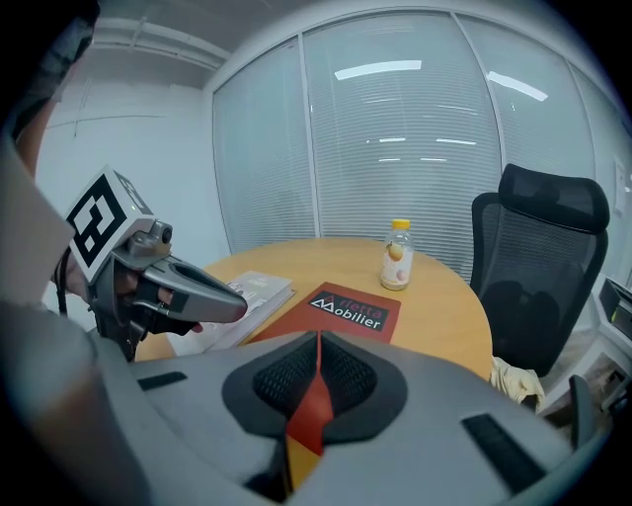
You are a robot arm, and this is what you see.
Which is at a greater distance from the camera, the spot at pixel [211, 209] or the spot at pixel [289, 311]?
A: the spot at pixel [211, 209]
B: the spot at pixel [289, 311]
A
What's the front-to-back distance from the spot at pixel [384, 350] to the spot at pixel [343, 124], relative to the camera?
A: 0.60 m
B: 0.22 m
C: 0.99 m
D: 0.37 m
A
The red book at [340, 314] is how far from the camera?
A: 0.23 m
B: 0.08 m
C: 0.05 m
D: 0.14 m
A
From the red book at [340, 314], how far is the spot at pixel [211, 209]?
A: 6.70 m
B: 3.35 m
C: 1.68 m
C
